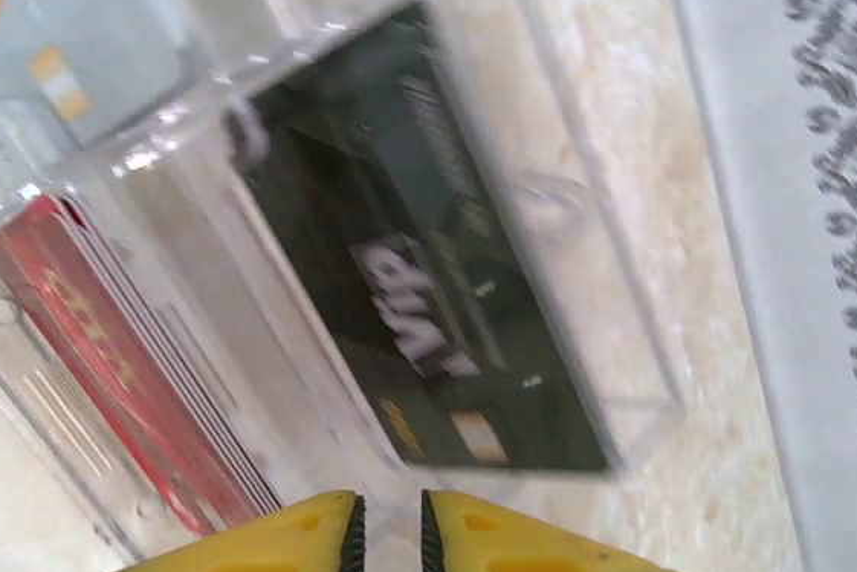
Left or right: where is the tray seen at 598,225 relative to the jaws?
right
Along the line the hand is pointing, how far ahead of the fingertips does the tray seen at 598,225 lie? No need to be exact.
19cm
